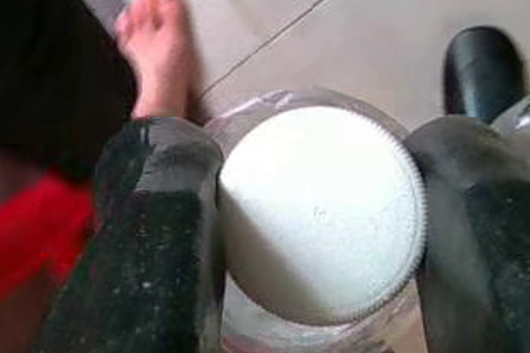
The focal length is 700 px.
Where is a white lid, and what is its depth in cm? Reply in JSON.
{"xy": [320, 185], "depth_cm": 8.6}
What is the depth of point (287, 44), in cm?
68.2
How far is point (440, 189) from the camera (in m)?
0.083
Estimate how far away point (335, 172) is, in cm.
8.7
